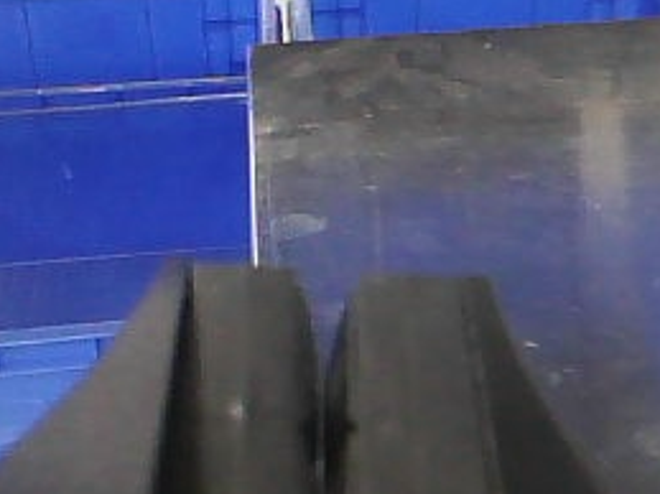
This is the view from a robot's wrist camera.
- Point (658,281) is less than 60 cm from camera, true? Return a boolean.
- true
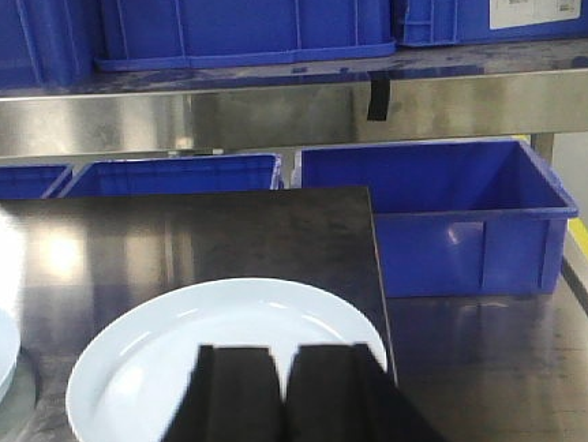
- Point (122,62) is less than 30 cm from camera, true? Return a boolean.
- false
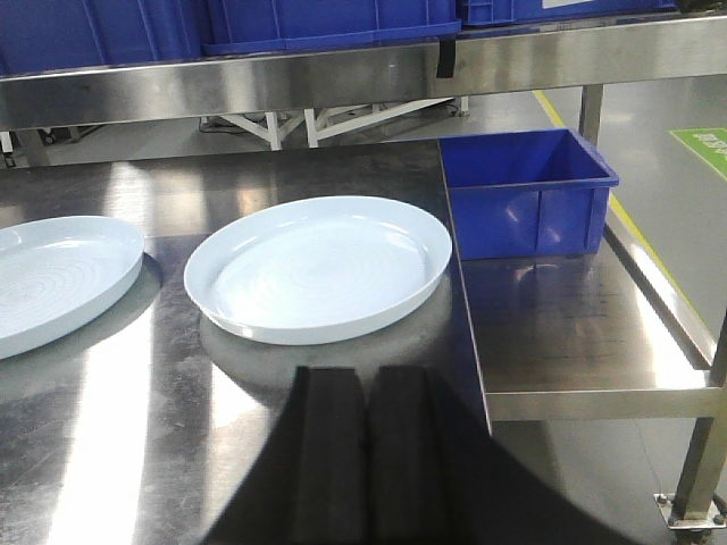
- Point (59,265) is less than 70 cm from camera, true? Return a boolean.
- true
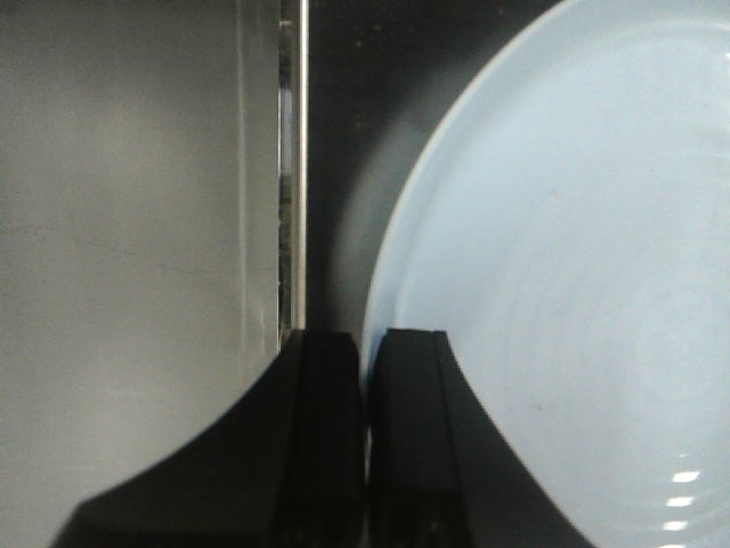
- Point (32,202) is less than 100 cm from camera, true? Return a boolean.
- true
